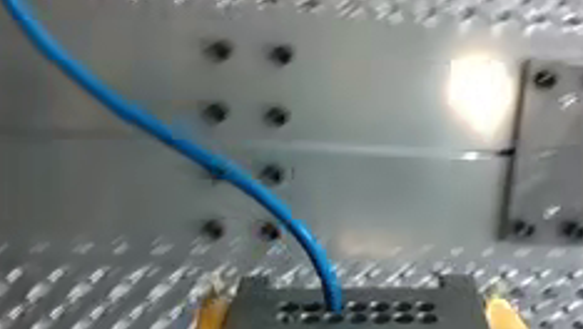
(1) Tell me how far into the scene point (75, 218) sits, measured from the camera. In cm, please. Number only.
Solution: 38.8
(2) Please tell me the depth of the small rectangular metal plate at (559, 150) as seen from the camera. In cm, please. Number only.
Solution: 40.0
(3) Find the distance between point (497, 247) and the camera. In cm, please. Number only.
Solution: 41.1
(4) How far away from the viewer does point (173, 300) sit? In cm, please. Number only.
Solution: 40.0
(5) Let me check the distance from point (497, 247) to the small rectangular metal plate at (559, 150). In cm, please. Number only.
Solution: 6.3
